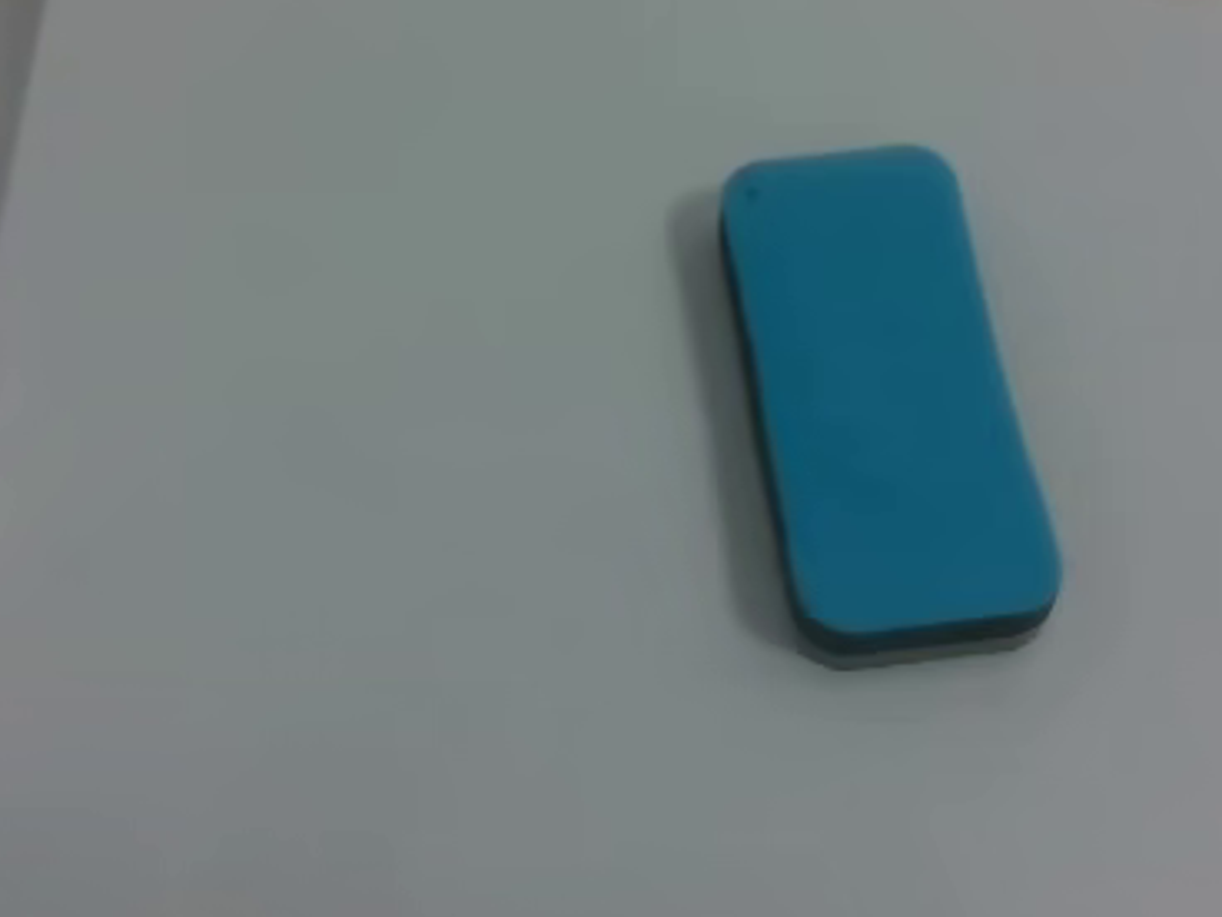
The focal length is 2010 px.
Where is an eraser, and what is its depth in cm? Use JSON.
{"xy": [911, 509], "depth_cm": 37.1}
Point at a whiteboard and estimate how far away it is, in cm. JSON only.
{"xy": [393, 759], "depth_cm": 36.2}
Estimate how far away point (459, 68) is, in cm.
44.4
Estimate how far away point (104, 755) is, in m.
0.11
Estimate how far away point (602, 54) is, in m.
0.45
